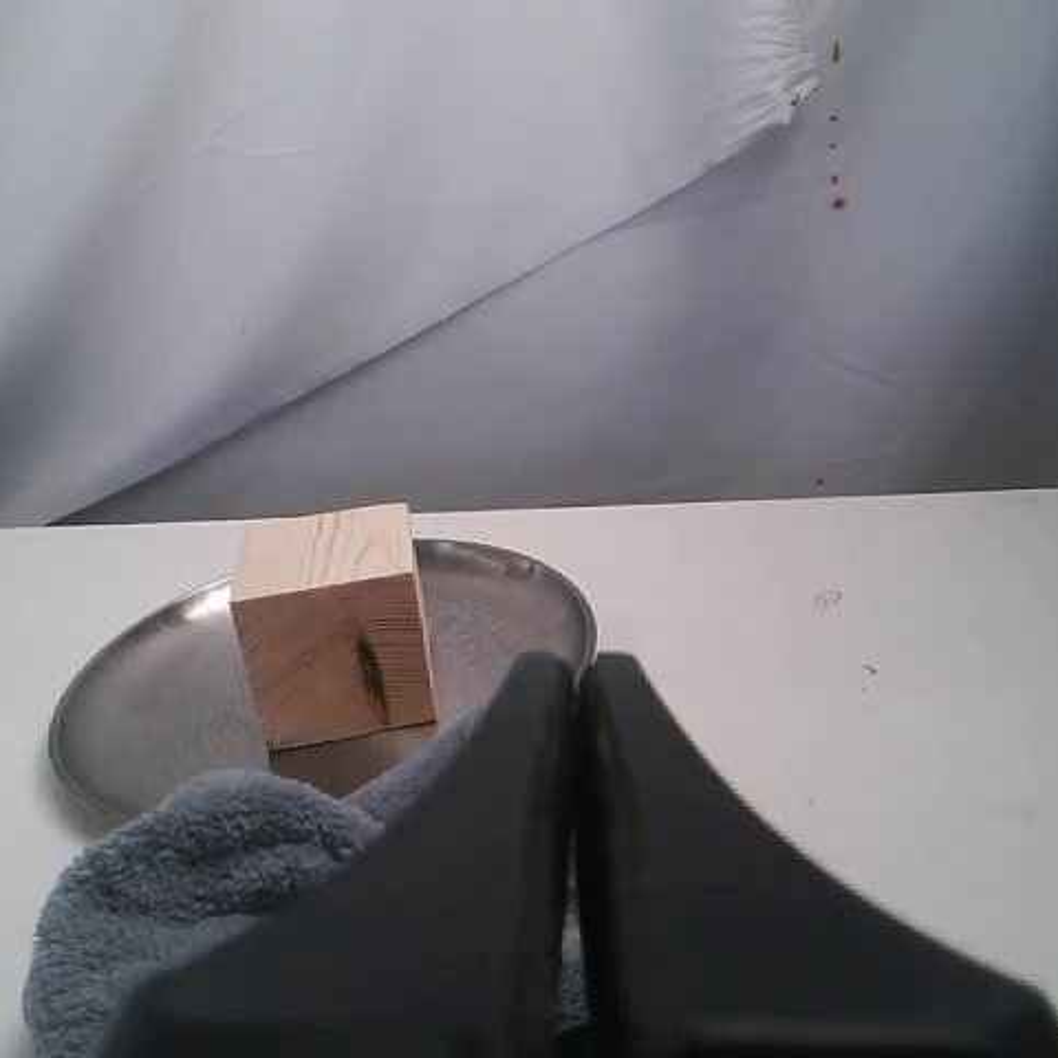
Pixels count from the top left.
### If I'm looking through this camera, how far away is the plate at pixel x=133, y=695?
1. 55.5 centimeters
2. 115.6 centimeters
1

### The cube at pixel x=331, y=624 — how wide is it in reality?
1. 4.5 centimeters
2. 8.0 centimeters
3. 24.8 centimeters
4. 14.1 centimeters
2

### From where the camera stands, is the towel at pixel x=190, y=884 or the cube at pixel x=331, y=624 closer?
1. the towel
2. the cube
1

